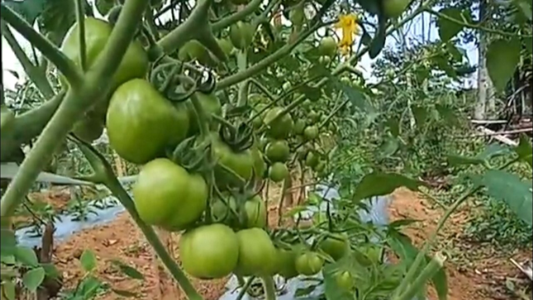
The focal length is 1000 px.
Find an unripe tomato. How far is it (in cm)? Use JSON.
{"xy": [96, 46], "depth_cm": 72.6}
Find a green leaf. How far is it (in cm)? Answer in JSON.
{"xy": [384, 184], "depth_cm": 90.0}
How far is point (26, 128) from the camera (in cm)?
68.9
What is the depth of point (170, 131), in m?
0.778
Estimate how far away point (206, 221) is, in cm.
84.3
